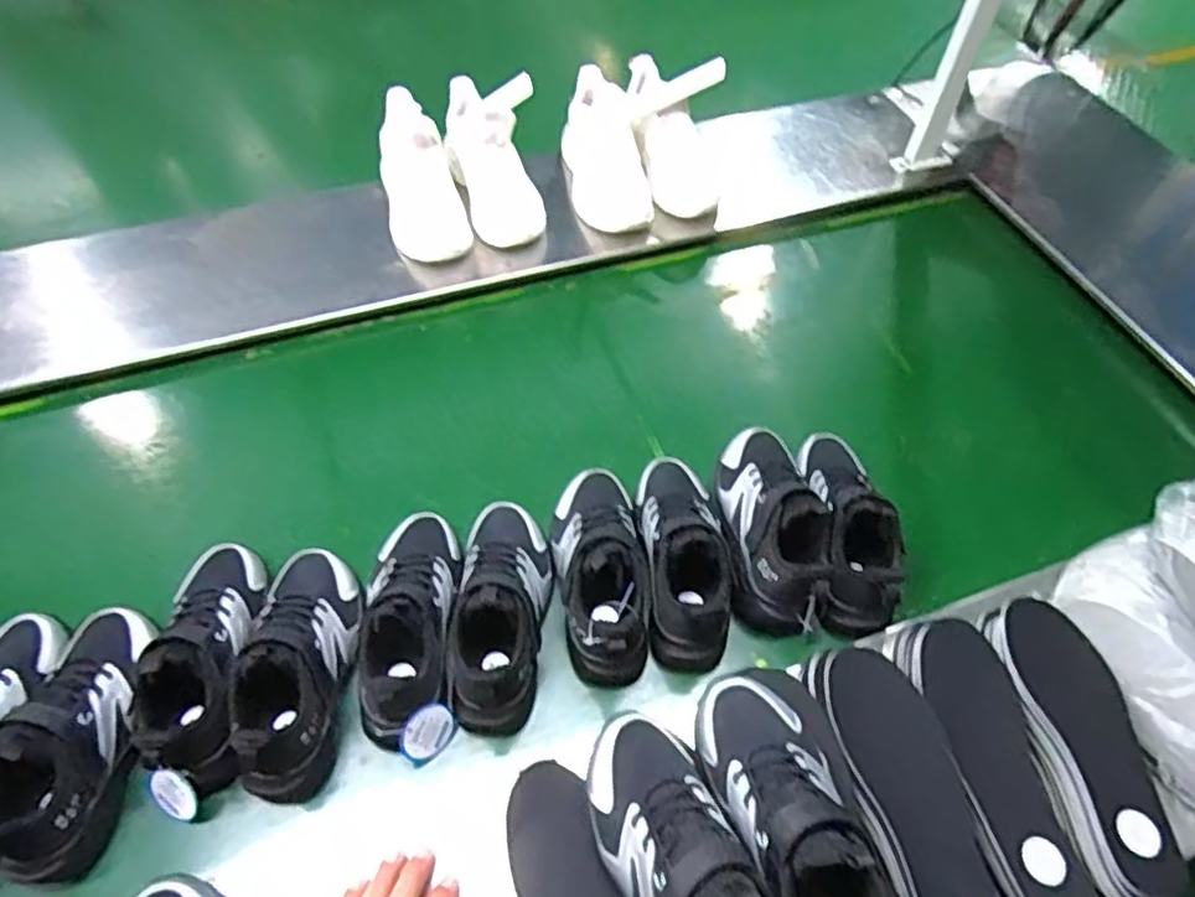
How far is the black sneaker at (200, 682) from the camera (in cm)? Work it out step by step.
Edge pixels: (224, 543), (178, 820)
Physical size parallel to the image plane ≈ 23.4 cm
Apparent size = sqrt((224 - 178)^2 + (820 - 543)^2) = 281 px
Focal length ≈ 750 px
Depth = focal length * physical size / apparent size = 750 * 23.4 / 281 = 62.5 cm
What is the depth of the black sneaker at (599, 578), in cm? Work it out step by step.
Edge pixels: (585, 470), (620, 687)
Physical size parallel to the image plane ≈ 20.2 cm
Apparent size = sqrt((620 - 585)^2 + (687 - 470)^2) = 220 px
Depth = focal length * physical size / apparent size = 750 * 20.2 / 220 = 68.9 cm
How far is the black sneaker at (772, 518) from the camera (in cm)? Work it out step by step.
Edge pixels: (758, 426), (793, 635)
Physical size parallel to the image plane ≈ 20.2 cm
Apparent size = sqrt((793 - 758)^2 + (635 - 426)^2) = 212 px
Depth = focal length * physical size / apparent size = 750 * 20.2 / 212 = 71.5 cm
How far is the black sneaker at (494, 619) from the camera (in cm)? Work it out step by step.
Edge pixels: (517, 504), (479, 735)
Physical size parallel to the image plane ≈ 20.6 cm
Apparent size = sqrt((517 - 479)^2 + (735 - 504)^2) = 234 px
Depth = focal length * physical size / apparent size = 750 * 20.6 / 234 = 66.0 cm
